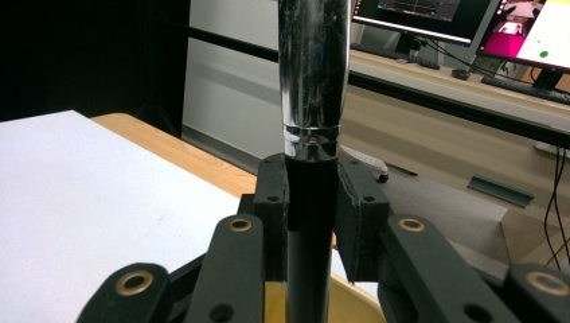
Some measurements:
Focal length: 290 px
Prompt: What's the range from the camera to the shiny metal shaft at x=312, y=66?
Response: In camera coordinates, the shiny metal shaft at x=312, y=66 has a depth of 7.2 centimeters.

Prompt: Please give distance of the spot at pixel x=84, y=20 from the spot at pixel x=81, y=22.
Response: The spot at pixel x=84, y=20 and the spot at pixel x=81, y=22 are 1.1 centimeters apart.

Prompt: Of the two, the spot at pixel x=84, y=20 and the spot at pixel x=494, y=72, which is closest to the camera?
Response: Comparing how far the spot at pixel x=84, y=20 and the spot at pixel x=494, y=72 are from the camera, the nearer is the spot at pixel x=84, y=20.

